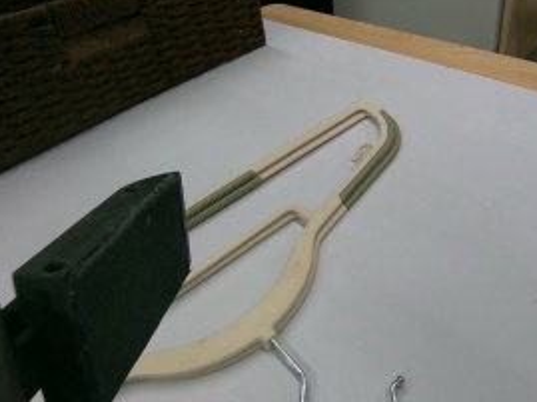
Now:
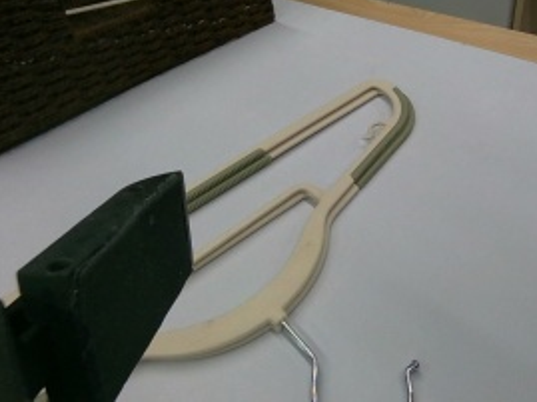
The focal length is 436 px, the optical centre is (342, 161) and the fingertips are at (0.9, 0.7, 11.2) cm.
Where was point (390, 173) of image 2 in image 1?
[377, 193]
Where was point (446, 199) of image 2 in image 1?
[431, 218]
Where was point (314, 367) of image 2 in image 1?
[302, 384]
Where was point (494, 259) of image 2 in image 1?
[479, 275]
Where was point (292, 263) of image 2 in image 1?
[281, 282]
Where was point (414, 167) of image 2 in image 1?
[400, 187]
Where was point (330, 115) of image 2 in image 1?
[319, 137]
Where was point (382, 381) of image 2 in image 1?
[368, 396]
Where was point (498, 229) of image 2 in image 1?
[482, 245]
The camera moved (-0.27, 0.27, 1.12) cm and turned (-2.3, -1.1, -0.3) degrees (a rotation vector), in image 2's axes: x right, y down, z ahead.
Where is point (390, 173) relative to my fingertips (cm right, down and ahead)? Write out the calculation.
In image 1: (377, 193)
Lens distortion: small
With the camera's turn undone = (377, 193) rotated by (2.3, 1.1, 0.3) degrees = (385, 176)
Parallax in x = 385 - 390 = -5 px, too small to triangulate
Estimated depth ≈ 31.4 cm
Right of the camera = (x - centre x) * depth / focal length = (390 - 342) * 31.4 / 436 = 3.5 cm
Down from the camera = (y - centre y) * depth / focal length = (173 - 161) * 31.4 / 436 = 0.9 cm
From the fingertips = (right, down, depth) - fingertips = (3.5, 0.9, 31.4) - (0.9, 0.7, 11.2) = (2.6, 0.2, 20.2) cm
Is that point where the fingertips would close? no
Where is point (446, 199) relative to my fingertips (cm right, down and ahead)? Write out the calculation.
In image 1: (431, 218)
Lens distortion: small
With the camera's turn undone = (431, 218) rotated by (2.3, 1.1, 0.3) degrees = (439, 201)
Parallax in x = 439 - 446 = -7 px, too small to triangulate
Estimated depth ≈ 29.0 cm
Right of the camera = (x - centre x) * depth / focal length = (446 - 342) * 29.0 / 436 = 6.9 cm
Down from the camera = (y - centre y) * depth / focal length = (199 - 161) * 29.0 / 436 = 2.5 cm
From the fingertips = (right, down, depth) - fingertips = (6.9, 2.5, 29.0) - (0.9, 0.7, 11.2) = (6.0, 1.8, 17.8) cm
Is that point where the fingertips would close? no
